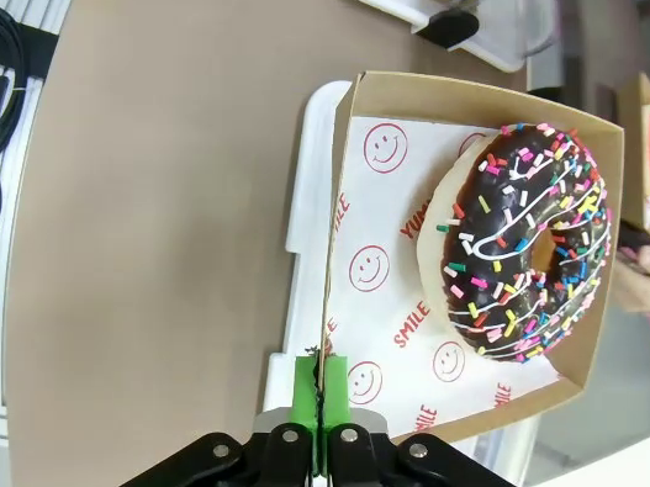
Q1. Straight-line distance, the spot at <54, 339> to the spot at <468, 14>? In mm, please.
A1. 548 mm

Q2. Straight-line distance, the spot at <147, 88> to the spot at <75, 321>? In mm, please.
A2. 224 mm

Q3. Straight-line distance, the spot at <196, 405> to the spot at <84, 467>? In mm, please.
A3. 136 mm

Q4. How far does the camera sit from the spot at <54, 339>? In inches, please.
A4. 13.6 in

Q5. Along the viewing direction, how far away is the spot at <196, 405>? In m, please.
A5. 0.406 m

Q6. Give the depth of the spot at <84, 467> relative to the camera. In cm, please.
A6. 35.5 cm

